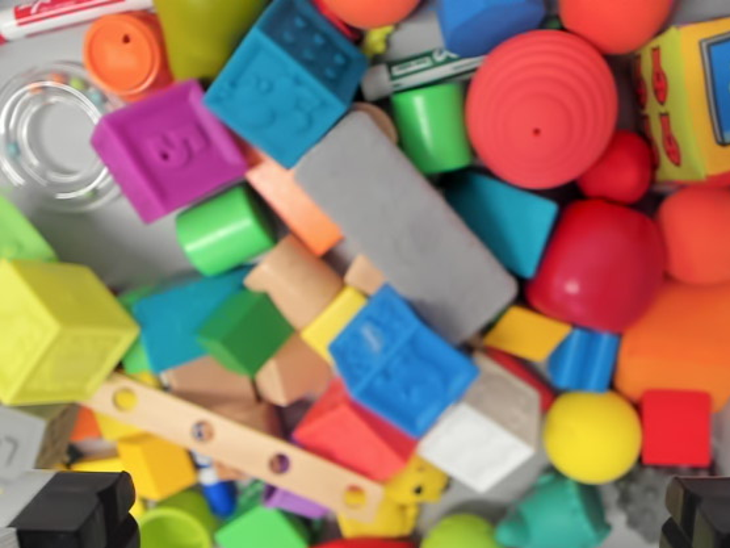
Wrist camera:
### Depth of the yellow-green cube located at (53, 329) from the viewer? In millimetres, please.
324 mm

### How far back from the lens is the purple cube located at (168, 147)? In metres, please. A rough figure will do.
0.34 m

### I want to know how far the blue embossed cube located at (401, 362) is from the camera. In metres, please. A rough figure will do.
0.34 m

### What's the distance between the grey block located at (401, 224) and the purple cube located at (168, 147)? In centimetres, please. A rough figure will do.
12 cm

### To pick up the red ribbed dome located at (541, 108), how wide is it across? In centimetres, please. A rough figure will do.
8 cm

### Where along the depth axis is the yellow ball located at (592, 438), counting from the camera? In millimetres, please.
404 mm

